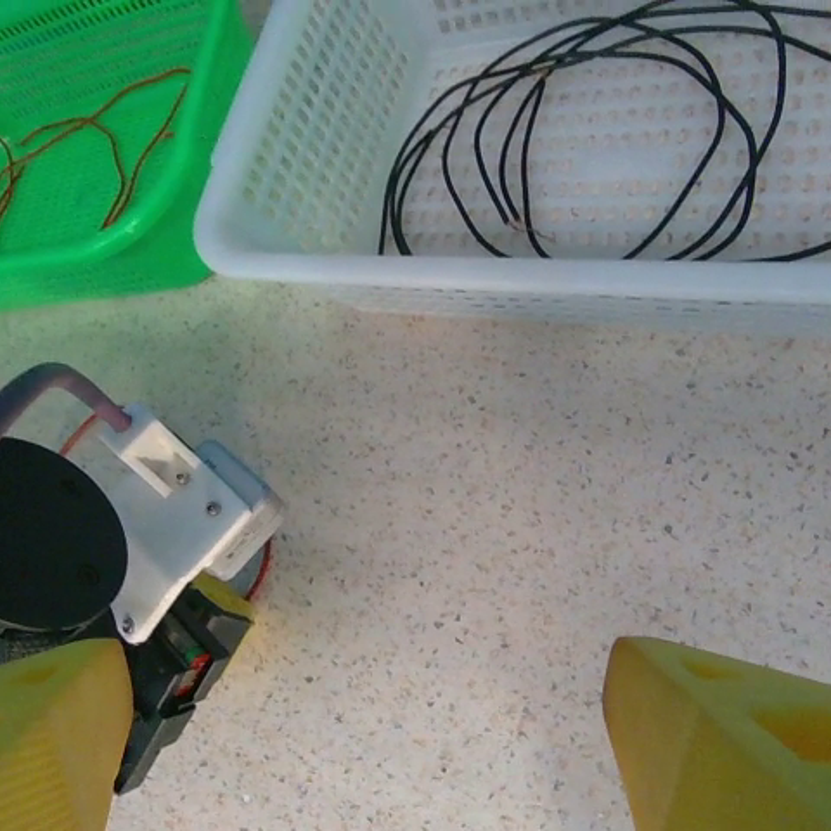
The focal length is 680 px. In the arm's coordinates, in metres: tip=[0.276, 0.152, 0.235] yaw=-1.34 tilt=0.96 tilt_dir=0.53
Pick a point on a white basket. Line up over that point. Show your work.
White basket: at (317, 191)
Spot straight below the gripper: (576, 714)
Gap right in the picture ≈ -0.094 m
Gap up in the picture ≈ 0.268 m
Picture right, in the arm's axes = (cos(yaw), sin(yaw)) = (cos(-1.34), sin(-1.34)) = (0.229, -0.973)
Picture up, in the arm's axes = (-sin(yaw), cos(yaw)) = (0.973, 0.229)
Move = gap right · picture right + gap up · picture up = -0.094 · (0.229, -0.973) + 0.268 · (0.973, 0.229) = (0.239, 0.153) m
New position = tip + move = (0.276, 0.152) + (0.239, 0.153) = (0.515, 0.305) m
Length of the move = √(0.239² + 0.153²) = 0.284 m
Already lined up (within 0.02 m)? 0.284 ≥ 0.02, so no
